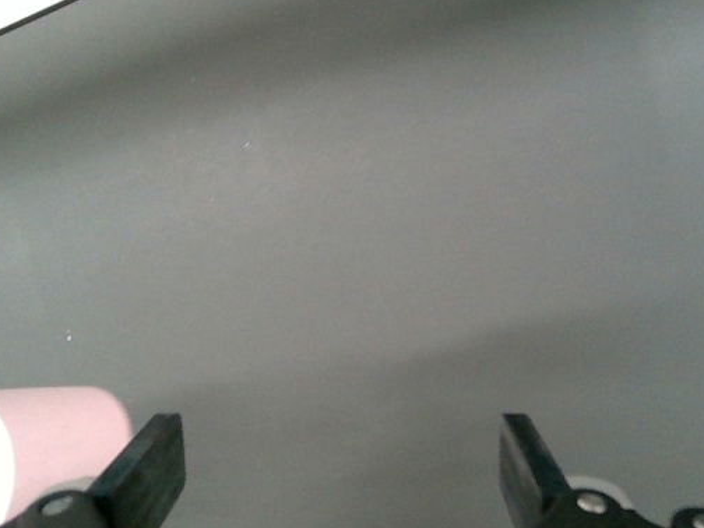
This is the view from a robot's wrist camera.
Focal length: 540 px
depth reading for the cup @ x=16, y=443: 24.7 cm
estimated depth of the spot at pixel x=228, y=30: 63.5 cm
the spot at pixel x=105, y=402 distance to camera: 29.8 cm
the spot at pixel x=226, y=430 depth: 71.9 cm
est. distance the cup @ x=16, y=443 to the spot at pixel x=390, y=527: 52.5 cm
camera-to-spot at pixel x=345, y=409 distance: 66.4 cm
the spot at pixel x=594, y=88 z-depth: 53.2 cm
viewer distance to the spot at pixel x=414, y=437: 64.3 cm
